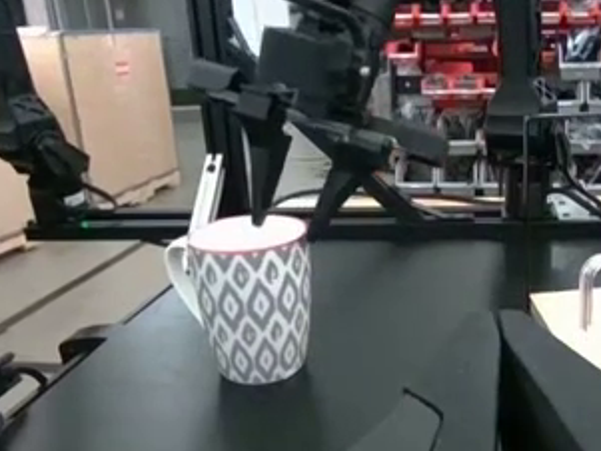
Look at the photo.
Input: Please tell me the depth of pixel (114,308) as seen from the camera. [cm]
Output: Estimated at 316.9cm.
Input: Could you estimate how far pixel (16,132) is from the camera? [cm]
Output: Approximately 85.7cm.
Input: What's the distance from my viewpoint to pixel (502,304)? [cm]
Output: About 55.8cm.
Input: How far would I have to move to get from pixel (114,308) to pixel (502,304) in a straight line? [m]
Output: Approximately 2.815m.
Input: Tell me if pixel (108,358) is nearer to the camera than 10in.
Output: Nope
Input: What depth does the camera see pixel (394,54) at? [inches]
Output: I'd say 104.2in.
